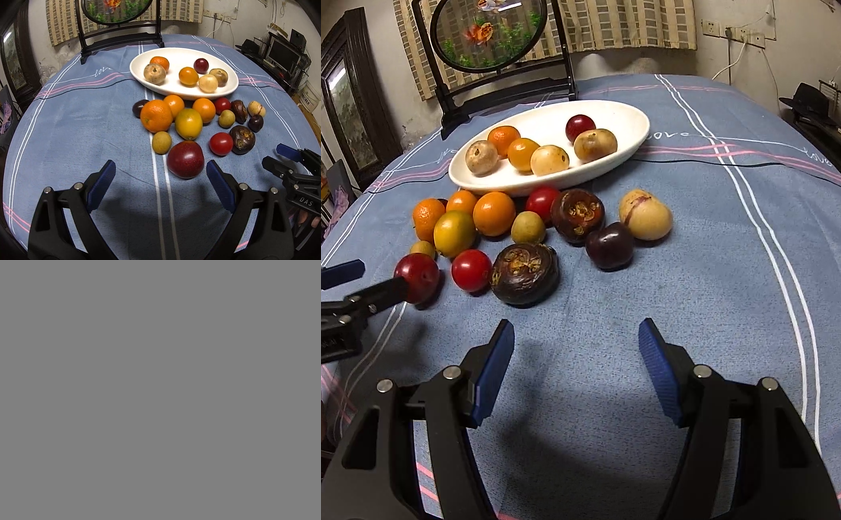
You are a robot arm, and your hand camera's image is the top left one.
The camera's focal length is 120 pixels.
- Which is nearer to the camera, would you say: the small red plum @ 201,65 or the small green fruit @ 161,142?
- the small green fruit
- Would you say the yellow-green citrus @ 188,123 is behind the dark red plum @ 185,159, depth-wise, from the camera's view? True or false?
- true
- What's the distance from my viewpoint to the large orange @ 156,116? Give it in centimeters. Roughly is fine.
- 15 centimeters
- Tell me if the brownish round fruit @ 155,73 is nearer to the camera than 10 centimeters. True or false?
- false
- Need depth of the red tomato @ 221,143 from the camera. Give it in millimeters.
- 137 millimeters
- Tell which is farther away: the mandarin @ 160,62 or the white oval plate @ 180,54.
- the white oval plate
